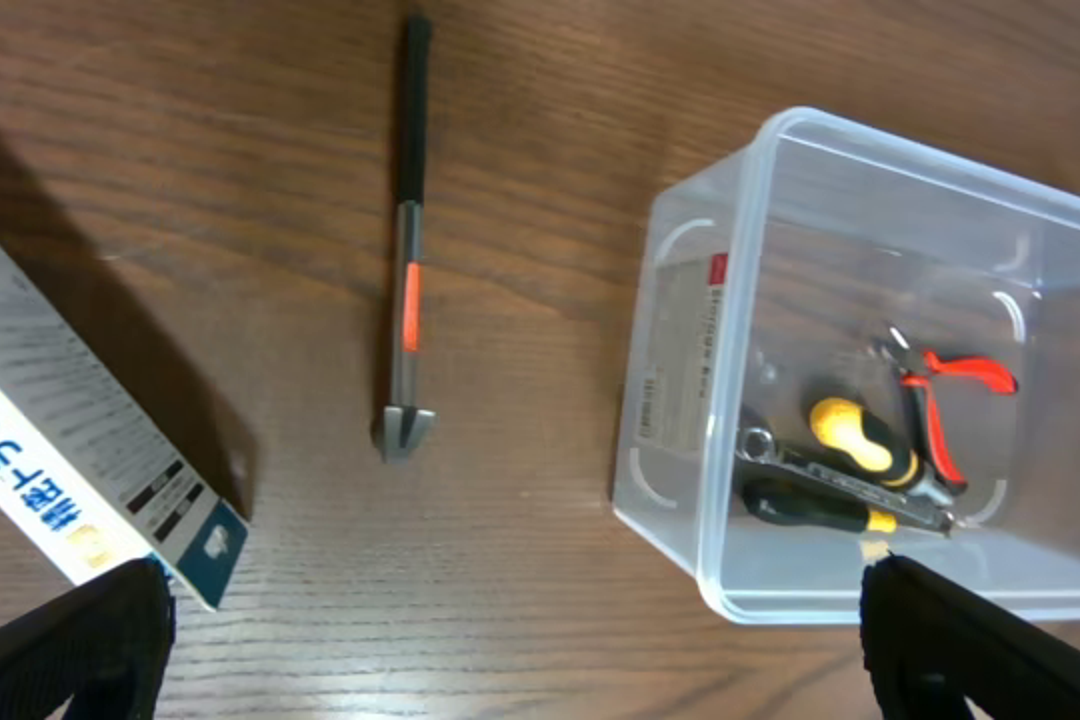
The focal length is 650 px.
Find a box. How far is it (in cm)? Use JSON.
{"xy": [9, 393], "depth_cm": 16.9}
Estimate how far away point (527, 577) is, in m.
0.303
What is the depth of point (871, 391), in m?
0.375
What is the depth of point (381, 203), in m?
0.275
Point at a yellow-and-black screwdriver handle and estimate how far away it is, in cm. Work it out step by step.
Position in the image: (849, 431)
Endpoints: (851, 461), (882, 422)
Size in the image = √((882 − 851)² + (461 − 422)²) = 50 px
Real size ≈ 2.7 cm
Distance = focal length × real size ÷ size in the image = 650 × 2.7 ÷ 50 = 35.1 cm
